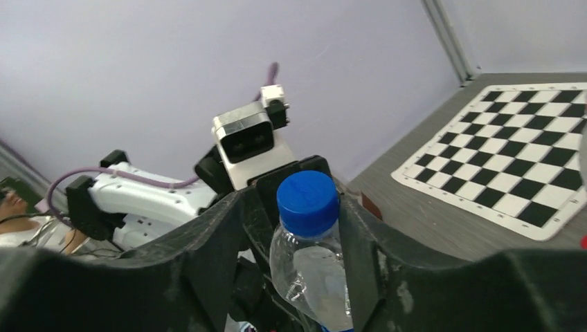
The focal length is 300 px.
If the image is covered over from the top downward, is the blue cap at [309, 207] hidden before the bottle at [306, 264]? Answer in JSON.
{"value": "yes"}
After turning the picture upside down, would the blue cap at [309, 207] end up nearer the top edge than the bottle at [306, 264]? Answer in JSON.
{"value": "no"}
